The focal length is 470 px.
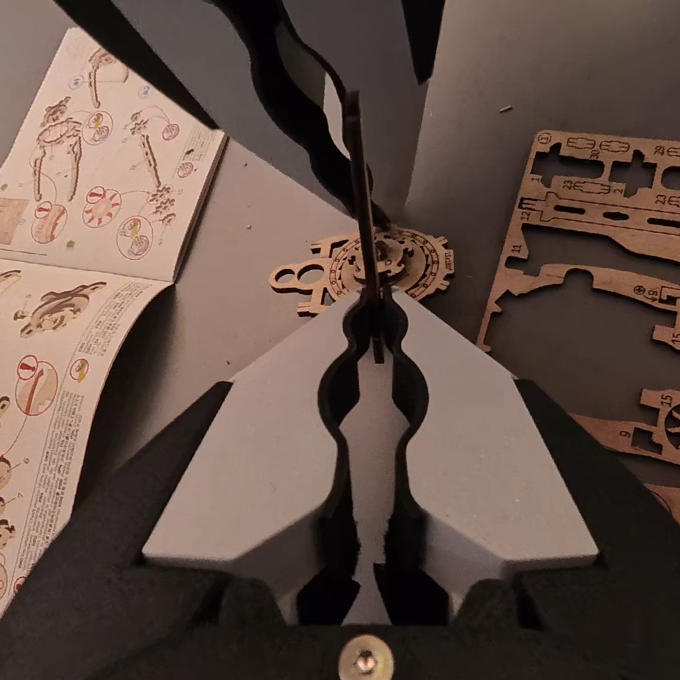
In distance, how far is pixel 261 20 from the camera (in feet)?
0.386

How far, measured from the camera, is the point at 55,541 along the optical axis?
71 mm

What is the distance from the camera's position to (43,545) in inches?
7.61

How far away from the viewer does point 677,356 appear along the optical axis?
139 millimetres

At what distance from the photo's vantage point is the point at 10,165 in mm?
283

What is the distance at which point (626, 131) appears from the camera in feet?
0.546

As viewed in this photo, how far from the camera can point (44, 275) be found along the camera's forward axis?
238 mm

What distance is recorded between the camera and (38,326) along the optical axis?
0.216 meters

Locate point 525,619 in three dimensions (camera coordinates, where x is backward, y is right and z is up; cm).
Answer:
(-5.8, 2.4, -3.5)

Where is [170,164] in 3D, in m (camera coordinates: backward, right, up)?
(-0.240, -0.081, 0.086)

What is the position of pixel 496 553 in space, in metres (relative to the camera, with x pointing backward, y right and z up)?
(-0.063, 0.022, -0.029)

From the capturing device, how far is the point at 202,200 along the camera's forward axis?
0.227m
